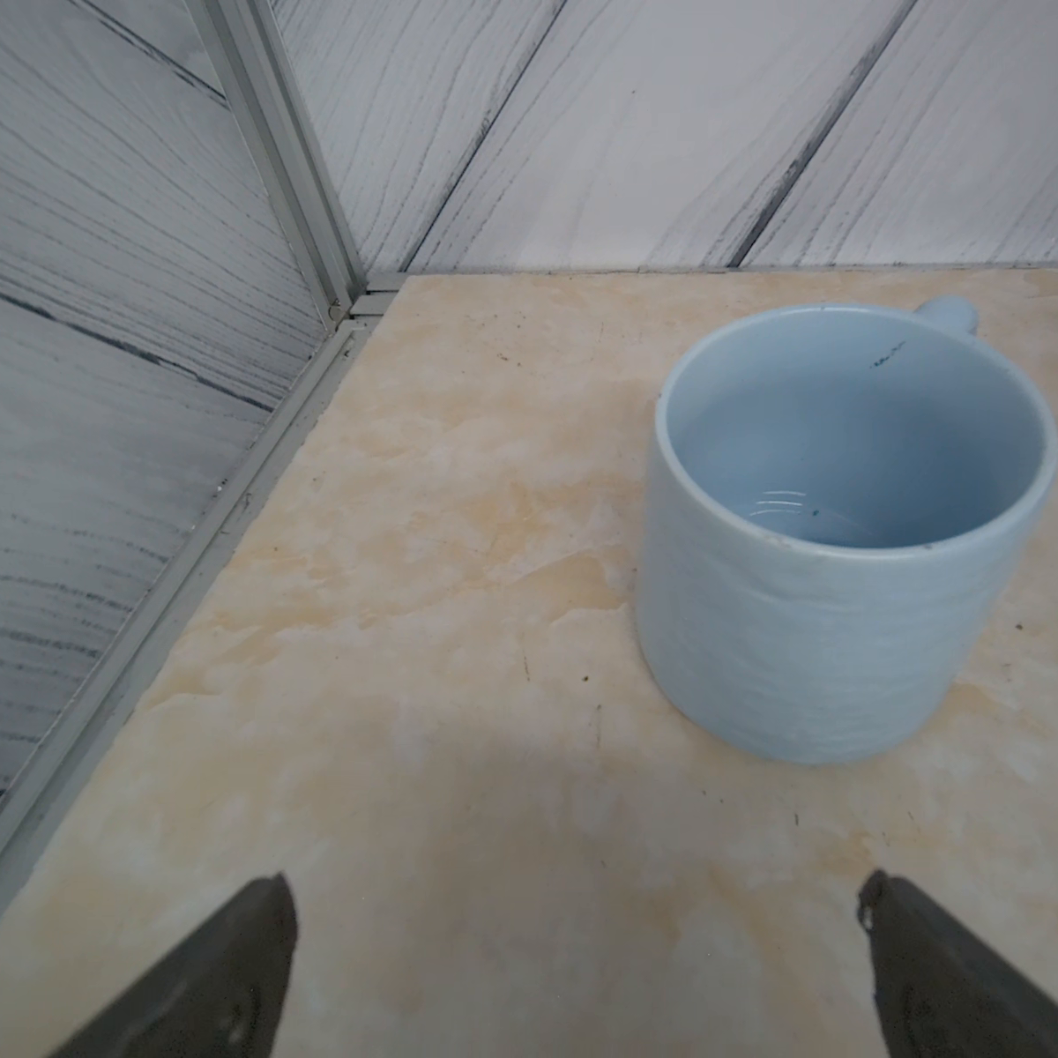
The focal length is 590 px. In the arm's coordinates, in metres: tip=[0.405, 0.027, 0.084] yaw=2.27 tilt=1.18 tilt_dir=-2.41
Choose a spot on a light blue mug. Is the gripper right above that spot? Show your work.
Light blue mug: at (853, 446)
Spot straight below the gripper: (582, 970)
Offset right in the image ≈ 0.095 m
Offset up in the image ≈ 0.127 m
Image right, in the arm's axes = (cos(yaw), sin(yaw)) = (cos(2.27), sin(2.27)) = (-0.644, 0.765)
Image up, in the arm's axes = (-sin(yaw), cos(yaw)) = (-0.765, -0.644)
Move = offset right · image right + offset up · image up = 0.095 · (-0.644, 0.765) + 0.127 · (-0.765, -0.644) = (-0.158, -0.009) m
Target = tip + move = (0.405, 0.027) + (-0.158, -0.009) = (0.247, 0.018) m
Distance to move = √((-0.158)² + (-0.009)²) = 0.158 m
Lined up (within 0.02 m)? 0.158 ≥ 0.02, so no
